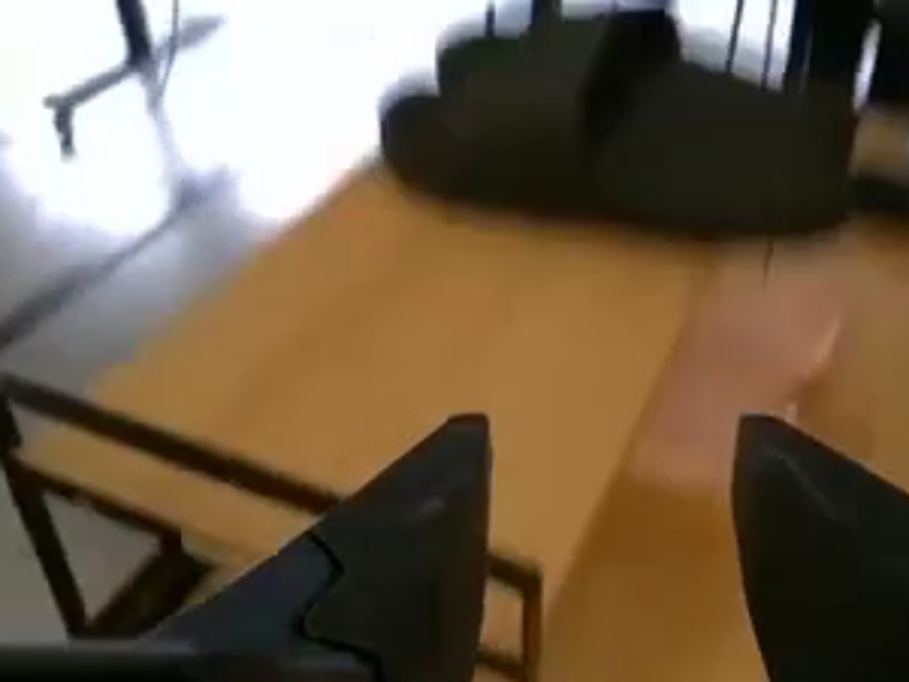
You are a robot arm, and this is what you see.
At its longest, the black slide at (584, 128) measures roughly 193 mm.
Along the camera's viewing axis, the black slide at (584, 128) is 440 mm out.
